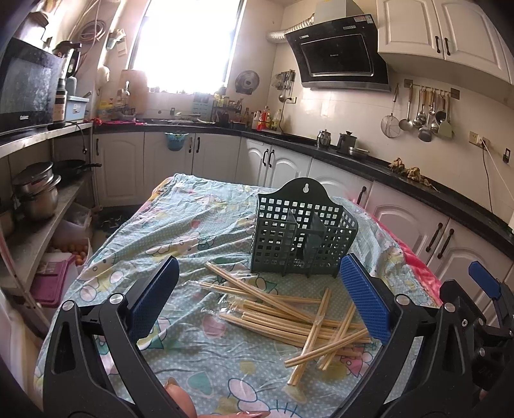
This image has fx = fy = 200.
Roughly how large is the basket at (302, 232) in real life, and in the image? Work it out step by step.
Real size ≈ 17.7 cm
Edges: (300, 273), (310, 178)
Apparent size = sqrt((310 - 300)^2 + (273 - 178)^2) = 96 px
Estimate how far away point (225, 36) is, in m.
1.676
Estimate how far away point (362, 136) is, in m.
1.294
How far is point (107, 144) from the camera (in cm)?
110.2
